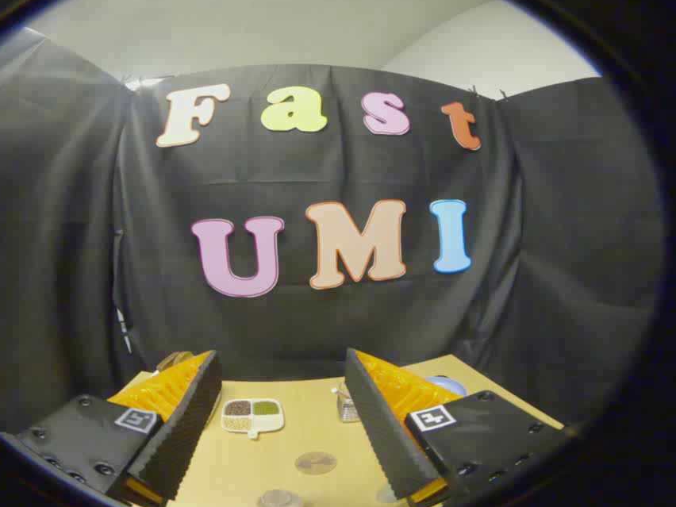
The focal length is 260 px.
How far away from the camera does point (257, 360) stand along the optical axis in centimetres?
82.0

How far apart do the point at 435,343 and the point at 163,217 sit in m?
1.149

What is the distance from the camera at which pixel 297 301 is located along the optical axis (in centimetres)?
83.4

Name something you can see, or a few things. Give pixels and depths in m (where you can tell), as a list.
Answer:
- clear round glass [279,504]
- flat round disc [316,462]
- pale wooden tabletop [286,445]: 0.416 m
- white divided dish [251,416]: 0.505 m

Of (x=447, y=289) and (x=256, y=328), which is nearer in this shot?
(x=256, y=328)

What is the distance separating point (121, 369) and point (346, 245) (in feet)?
3.230

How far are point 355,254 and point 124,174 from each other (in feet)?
2.978

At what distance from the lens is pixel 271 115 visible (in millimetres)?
799

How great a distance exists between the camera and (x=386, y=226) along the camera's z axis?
88.9cm

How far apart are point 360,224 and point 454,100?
923 mm

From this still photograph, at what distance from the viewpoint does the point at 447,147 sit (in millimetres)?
964

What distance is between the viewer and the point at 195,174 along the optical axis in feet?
2.460

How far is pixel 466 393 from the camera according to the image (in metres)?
0.561

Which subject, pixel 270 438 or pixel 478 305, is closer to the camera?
pixel 270 438

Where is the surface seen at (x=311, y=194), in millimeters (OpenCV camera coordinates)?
(-83, -221, 829)

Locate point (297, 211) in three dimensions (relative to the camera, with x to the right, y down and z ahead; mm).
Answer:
(-129, -156, 821)

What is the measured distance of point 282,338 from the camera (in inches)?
32.75

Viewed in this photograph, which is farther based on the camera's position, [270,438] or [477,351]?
[477,351]
